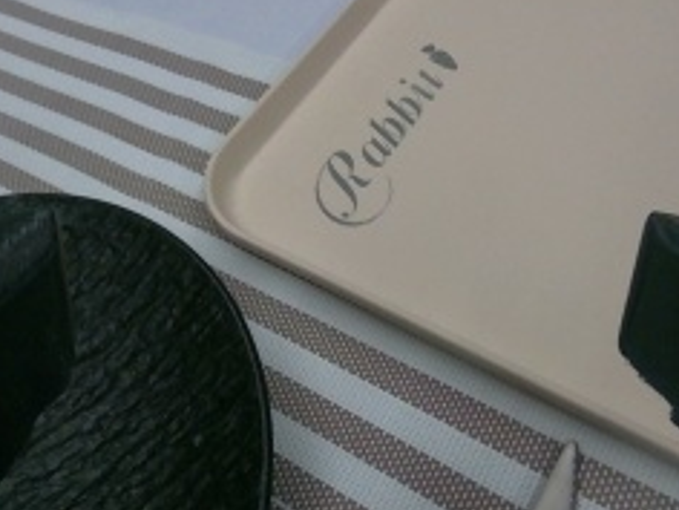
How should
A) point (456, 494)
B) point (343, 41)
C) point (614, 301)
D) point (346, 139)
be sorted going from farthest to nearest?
point (343, 41)
point (346, 139)
point (614, 301)
point (456, 494)

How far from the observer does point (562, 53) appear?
0.901ft

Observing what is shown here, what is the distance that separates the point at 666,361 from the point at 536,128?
0.585 ft

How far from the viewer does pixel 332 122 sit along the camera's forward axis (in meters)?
0.264

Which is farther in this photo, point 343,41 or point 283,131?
point 343,41

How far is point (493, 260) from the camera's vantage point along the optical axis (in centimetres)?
21.9

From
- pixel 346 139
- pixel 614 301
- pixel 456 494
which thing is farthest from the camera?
pixel 346 139

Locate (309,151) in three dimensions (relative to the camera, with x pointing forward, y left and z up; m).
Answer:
(0.256, 0.013, 0.042)

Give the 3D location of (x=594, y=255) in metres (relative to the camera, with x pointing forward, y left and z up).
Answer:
(0.217, -0.086, 0.000)

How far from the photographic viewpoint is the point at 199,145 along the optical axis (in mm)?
268

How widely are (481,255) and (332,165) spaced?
7.0 cm

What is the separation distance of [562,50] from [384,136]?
90 millimetres

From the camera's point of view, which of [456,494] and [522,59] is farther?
[522,59]

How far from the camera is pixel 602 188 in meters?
0.232

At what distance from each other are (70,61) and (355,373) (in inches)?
8.82

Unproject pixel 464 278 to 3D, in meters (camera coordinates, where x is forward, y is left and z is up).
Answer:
(0.217, -0.042, -0.008)

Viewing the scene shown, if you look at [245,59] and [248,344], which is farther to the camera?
[245,59]

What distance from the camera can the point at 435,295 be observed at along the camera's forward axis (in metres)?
0.214

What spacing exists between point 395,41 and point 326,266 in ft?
0.406

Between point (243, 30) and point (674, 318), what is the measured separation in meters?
0.271

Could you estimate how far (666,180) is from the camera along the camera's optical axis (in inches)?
9.16

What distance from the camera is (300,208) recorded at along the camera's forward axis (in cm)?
24.0

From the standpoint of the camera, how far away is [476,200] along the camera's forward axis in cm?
23.5
